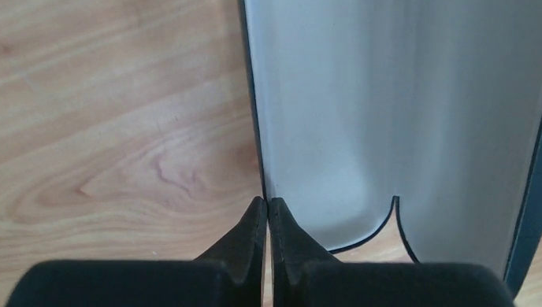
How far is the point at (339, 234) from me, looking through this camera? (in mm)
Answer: 175 mm
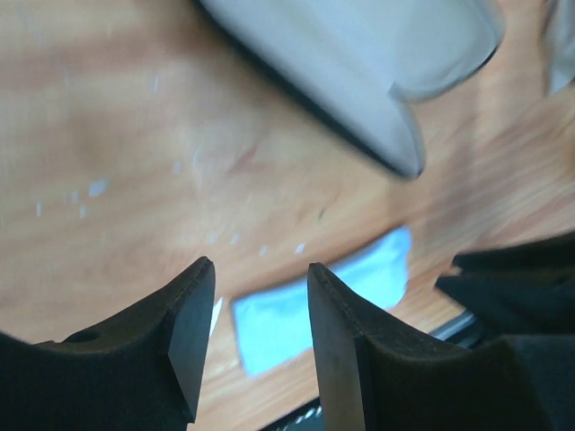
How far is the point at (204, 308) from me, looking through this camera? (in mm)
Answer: 126 mm
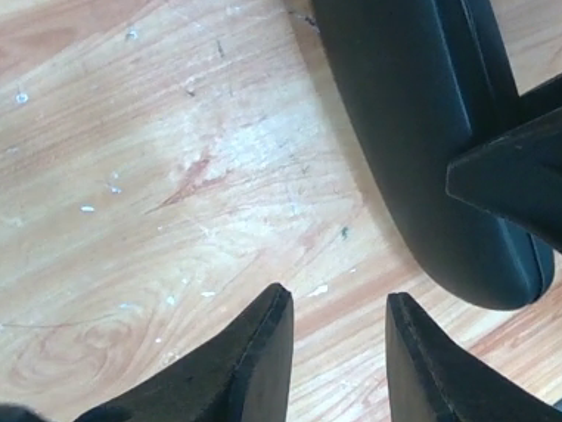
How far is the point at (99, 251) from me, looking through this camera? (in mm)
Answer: 225 mm
